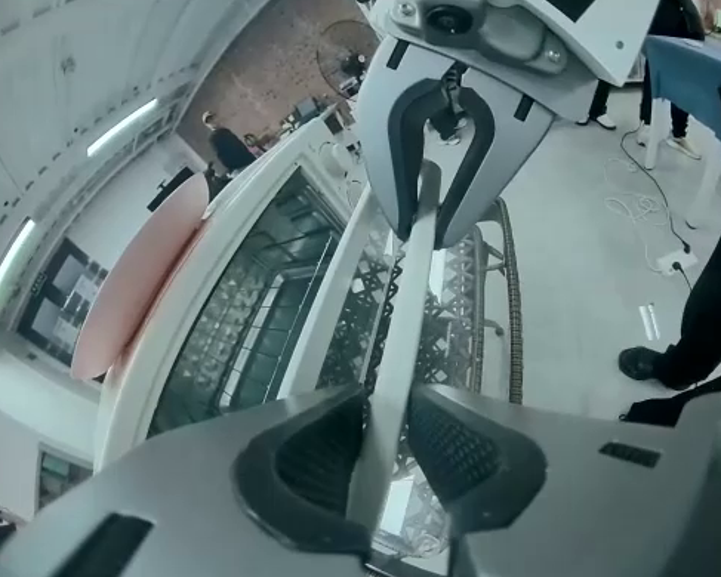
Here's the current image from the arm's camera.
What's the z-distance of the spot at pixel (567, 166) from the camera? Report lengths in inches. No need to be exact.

39 inches, roughly.

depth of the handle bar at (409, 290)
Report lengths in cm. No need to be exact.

That's 12 centimetres.

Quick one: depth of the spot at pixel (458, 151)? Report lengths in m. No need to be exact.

Approximately 1.68 metres.

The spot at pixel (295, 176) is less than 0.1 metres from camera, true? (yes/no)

No.

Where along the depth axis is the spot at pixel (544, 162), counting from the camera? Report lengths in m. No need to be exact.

1.12 metres or so.

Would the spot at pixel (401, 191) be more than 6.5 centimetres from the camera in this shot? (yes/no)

Yes.

